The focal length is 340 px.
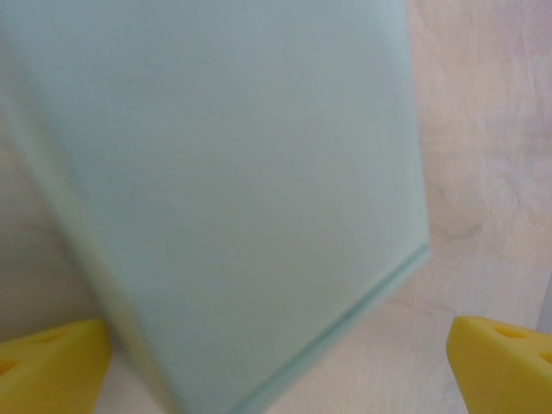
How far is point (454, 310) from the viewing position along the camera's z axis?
0.814ft

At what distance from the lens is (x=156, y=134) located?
0.099m

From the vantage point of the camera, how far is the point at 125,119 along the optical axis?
93 mm

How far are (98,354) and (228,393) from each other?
5.2 cm

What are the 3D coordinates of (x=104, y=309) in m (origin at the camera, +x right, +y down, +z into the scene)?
(-0.048, 0.029, 0.097)

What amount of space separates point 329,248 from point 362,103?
6.8 centimetres

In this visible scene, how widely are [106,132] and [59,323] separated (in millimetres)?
53

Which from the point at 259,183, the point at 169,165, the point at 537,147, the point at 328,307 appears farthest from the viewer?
the point at 537,147

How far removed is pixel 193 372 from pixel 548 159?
0.414 metres

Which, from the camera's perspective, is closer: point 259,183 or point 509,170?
point 259,183

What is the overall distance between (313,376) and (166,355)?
0.081 meters

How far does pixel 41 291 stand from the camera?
8.7 centimetres

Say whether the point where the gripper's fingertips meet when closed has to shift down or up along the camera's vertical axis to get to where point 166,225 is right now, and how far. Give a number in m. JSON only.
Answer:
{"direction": "up", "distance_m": 0.030}

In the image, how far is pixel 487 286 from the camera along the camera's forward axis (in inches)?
11.20

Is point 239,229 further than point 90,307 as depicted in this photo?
Yes

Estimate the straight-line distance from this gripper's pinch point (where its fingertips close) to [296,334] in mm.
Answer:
53

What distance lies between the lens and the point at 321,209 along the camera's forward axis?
0.474 ft

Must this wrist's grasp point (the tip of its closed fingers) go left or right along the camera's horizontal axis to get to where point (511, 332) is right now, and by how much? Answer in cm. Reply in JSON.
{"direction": "right", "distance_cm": 5.5}

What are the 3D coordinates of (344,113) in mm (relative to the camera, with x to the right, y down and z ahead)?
(32, -42, 148)

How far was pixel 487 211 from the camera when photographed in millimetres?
266

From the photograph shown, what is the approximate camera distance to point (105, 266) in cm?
9.5

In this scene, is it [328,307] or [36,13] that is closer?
[36,13]

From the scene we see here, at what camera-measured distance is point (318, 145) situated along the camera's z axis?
140mm

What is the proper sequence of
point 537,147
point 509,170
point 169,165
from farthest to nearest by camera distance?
point 537,147
point 509,170
point 169,165

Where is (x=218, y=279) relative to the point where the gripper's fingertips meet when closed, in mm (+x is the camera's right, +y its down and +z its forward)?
(-20, -11, 22)

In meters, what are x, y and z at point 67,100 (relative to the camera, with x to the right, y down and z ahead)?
(-0.052, -0.027, 0.085)

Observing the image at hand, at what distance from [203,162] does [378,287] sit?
0.119m
